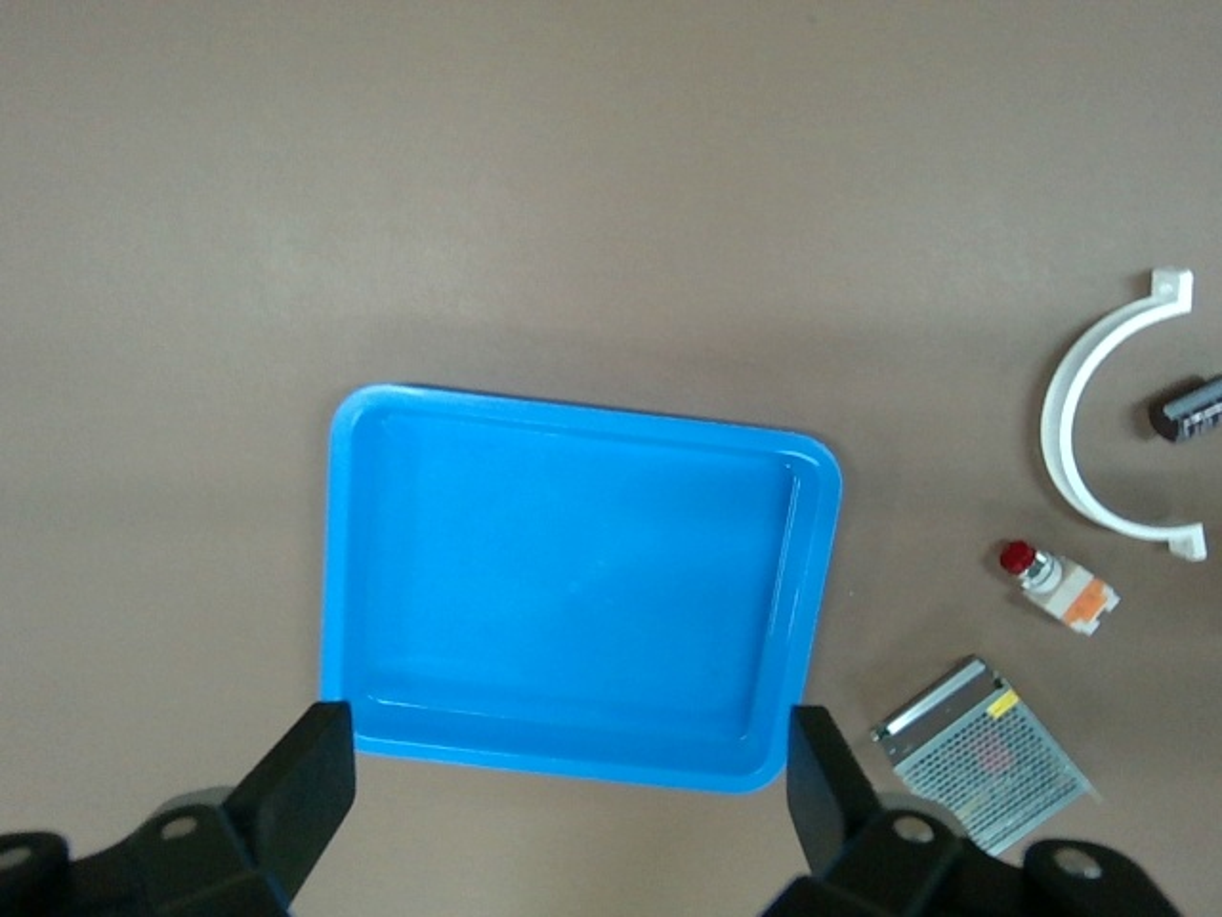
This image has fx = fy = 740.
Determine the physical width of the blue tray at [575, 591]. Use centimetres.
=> 33.6 cm
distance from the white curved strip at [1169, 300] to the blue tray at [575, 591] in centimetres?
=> 43.5 cm
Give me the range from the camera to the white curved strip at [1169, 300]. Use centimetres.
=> 47.2 cm
